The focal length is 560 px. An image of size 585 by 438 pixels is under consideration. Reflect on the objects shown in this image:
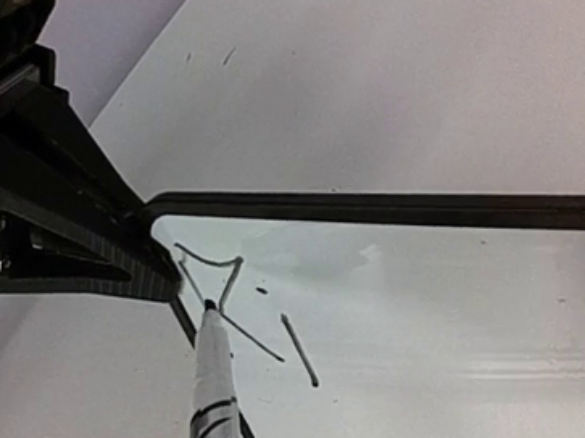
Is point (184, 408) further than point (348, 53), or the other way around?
point (348, 53)

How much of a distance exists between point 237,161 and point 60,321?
8.60 inches

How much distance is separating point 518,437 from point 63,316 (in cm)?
42.3

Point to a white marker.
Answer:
(215,403)

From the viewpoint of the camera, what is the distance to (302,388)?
188 mm

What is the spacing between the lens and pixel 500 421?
0.154 metres

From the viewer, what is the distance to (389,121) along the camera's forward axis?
15.95 inches

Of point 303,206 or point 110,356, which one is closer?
point 303,206

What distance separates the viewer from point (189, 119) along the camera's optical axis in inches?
20.75

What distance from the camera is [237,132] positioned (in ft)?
1.582

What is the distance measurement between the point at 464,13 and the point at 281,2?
8.39 inches

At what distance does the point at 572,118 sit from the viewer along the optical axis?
0.331m

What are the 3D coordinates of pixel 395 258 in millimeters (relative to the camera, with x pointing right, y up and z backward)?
(25, -9, -131)

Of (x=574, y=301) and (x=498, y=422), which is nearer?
(x=574, y=301)

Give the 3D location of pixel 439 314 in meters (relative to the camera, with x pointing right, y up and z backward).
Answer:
(0.038, -0.024, -0.138)

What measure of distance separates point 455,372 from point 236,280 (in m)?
0.070

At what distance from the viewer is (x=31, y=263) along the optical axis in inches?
7.25

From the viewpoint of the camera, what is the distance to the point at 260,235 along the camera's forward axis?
0.484 feet
